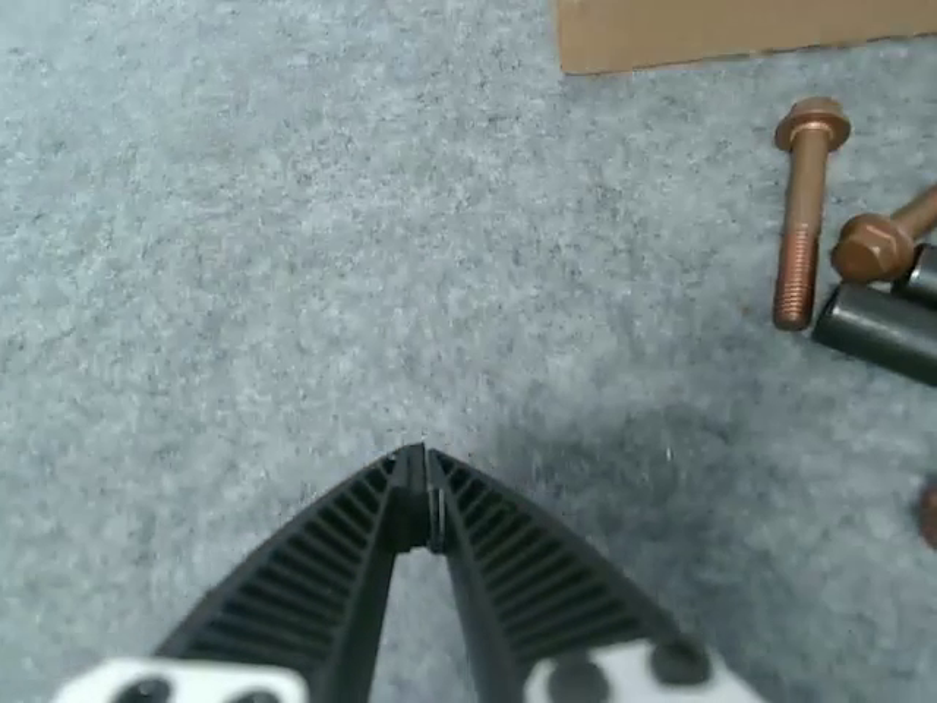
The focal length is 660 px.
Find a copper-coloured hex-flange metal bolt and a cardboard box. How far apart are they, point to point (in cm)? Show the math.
Copper-coloured hex-flange metal bolt: at (814, 128), depth ≈ 20.2 cm
Cardboard box: at (606, 35), depth ≈ 22.1 cm
Difference in the image plane ≈ 7.0 cm
Depth difference = 22.1 - 20.2 = 1.9 cm
Straight-line distance = √(difference in the image plane² + depth difference²) = √(7.0² + 1.9²) = 7.3 cm
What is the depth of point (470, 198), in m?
0.224
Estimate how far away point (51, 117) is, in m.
0.273
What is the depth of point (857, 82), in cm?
22.3
